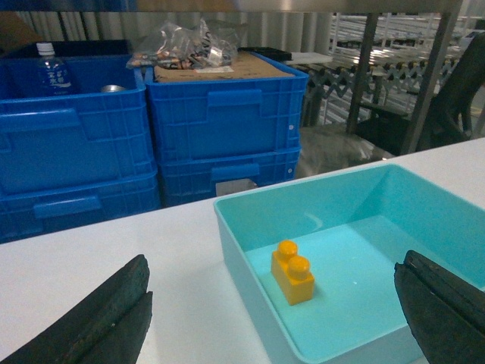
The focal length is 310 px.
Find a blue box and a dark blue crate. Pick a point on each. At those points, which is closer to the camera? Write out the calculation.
Blue box: at (226, 117), depth ≈ 59.9 cm
Dark blue crate: at (54, 210), depth ≈ 52.8 cm
Compare the depths: 52.8 < 59.9
Closer: dark blue crate
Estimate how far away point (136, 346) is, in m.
0.09
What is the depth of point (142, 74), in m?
0.65
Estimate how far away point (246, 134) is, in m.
0.63
